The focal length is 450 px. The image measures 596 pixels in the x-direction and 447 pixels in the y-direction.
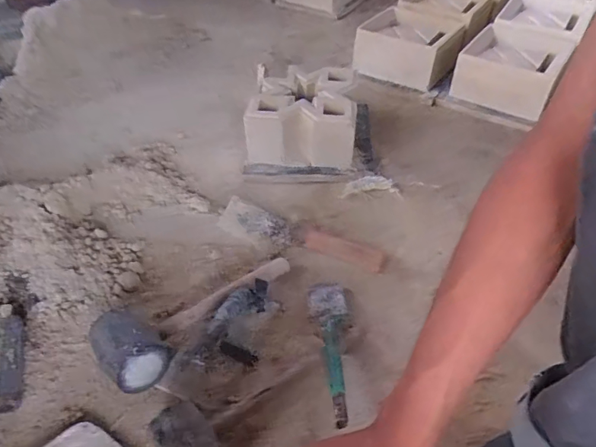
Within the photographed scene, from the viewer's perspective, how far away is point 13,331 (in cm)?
58.6

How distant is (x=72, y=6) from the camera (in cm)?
99.3

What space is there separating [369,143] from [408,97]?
246mm

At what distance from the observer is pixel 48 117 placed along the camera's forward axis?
3.180 feet

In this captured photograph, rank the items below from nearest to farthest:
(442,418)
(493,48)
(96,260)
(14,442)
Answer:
(442,418) < (14,442) < (96,260) < (493,48)

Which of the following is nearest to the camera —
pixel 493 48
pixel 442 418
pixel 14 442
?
pixel 442 418

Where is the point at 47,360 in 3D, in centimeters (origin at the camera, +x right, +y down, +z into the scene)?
(-32.1, 17.6, 57.8)

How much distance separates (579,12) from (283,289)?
3.801ft

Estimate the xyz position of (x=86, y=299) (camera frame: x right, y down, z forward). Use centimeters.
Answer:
(-30.1, 10.9, 64.3)

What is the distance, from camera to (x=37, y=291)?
2.123ft

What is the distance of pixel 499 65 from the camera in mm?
1019

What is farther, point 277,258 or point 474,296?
point 277,258

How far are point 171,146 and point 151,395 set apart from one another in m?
0.525

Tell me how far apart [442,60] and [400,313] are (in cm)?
68.5

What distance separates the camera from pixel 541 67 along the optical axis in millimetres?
1000

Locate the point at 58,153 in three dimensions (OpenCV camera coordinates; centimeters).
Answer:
(-49.6, -14.6, 93.6)

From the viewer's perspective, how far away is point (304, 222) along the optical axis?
786mm

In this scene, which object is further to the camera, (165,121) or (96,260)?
(165,121)

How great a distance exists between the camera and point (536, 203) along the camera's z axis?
31.7 cm

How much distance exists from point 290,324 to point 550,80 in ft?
2.604

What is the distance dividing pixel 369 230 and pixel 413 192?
13.3cm

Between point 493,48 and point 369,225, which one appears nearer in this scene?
point 369,225

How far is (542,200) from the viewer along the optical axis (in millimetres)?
316
